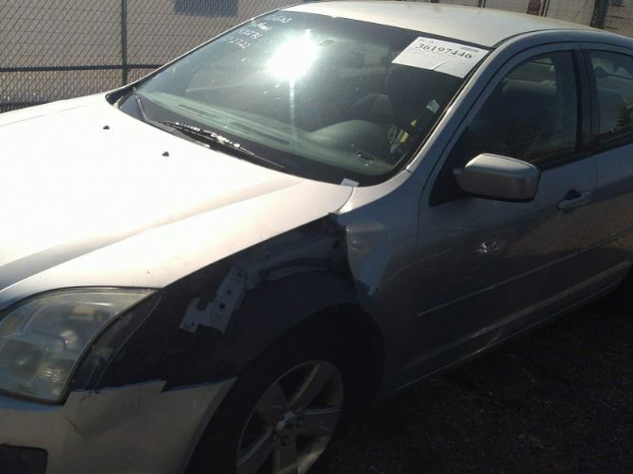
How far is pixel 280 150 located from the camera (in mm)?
3006

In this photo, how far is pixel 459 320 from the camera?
318cm

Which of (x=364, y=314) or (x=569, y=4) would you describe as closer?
(x=364, y=314)

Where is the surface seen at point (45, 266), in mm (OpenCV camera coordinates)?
(-752, 82, 2158)

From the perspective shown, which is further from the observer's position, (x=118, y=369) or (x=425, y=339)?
(x=425, y=339)

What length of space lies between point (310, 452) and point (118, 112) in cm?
169

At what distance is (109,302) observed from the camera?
2.10 metres

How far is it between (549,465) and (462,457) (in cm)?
37

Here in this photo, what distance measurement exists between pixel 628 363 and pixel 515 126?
5.62 ft

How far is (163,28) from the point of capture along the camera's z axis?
915 centimetres

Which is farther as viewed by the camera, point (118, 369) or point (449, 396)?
point (449, 396)

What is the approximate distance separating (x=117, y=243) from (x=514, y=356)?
8.53 ft

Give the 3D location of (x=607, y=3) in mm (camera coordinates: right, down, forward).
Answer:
(5553, -4462, 15813)

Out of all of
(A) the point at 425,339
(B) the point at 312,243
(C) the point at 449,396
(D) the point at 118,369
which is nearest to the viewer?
(D) the point at 118,369

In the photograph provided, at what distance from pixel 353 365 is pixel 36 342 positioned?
1114 mm

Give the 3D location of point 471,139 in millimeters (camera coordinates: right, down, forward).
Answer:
(588, -370, 3089)

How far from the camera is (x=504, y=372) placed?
13.2ft

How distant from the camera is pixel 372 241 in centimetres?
266

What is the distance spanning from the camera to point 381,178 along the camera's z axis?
2835 millimetres

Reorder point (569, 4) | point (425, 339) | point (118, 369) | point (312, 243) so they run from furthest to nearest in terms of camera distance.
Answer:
point (569, 4)
point (425, 339)
point (312, 243)
point (118, 369)

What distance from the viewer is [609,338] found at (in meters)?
4.62

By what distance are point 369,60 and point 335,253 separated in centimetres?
113

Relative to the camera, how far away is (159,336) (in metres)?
2.13
